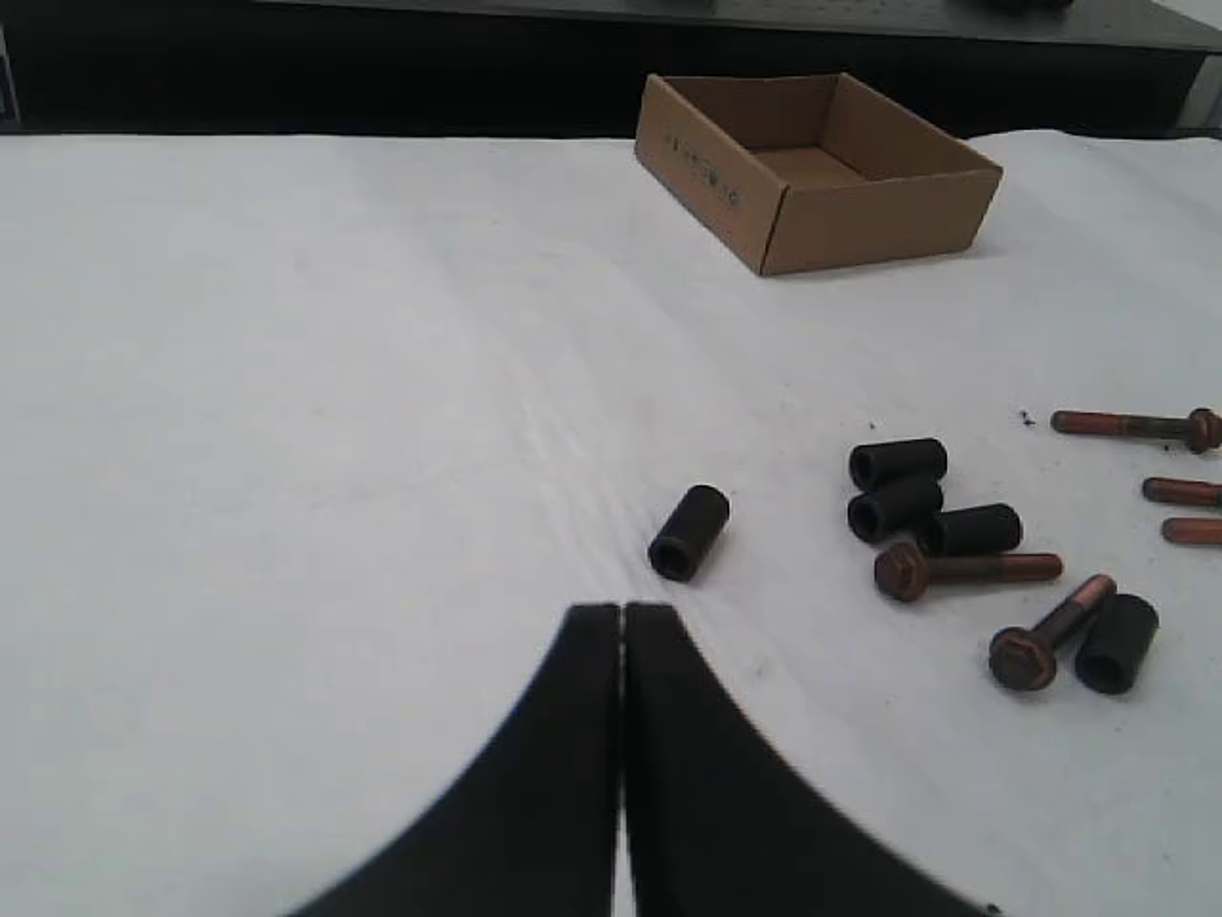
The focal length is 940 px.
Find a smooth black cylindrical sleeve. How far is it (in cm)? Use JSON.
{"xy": [694, 526], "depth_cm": 30.8}
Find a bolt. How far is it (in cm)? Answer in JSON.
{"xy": [905, 572], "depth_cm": 31.0}
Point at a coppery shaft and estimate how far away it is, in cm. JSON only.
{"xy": [1159, 488], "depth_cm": 38.0}
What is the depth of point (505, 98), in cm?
61.9
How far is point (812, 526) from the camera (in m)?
0.339
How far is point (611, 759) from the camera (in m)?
0.089
